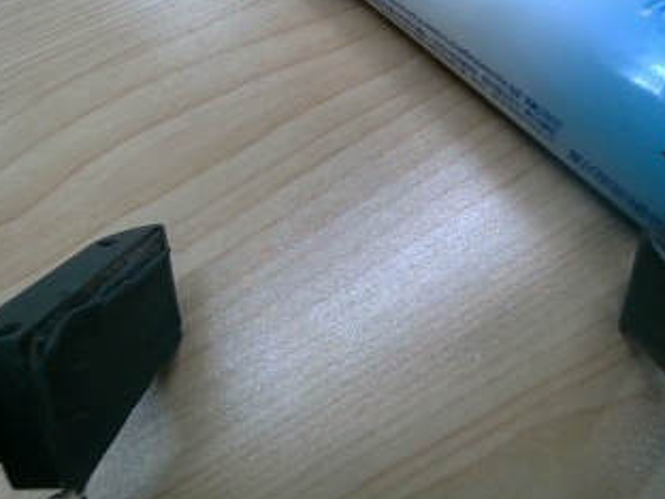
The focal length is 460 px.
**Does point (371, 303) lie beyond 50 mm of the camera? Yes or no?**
yes

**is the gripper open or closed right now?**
open

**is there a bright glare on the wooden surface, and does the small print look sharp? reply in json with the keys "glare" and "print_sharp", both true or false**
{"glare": true, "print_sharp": false}

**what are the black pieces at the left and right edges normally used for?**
gripping things

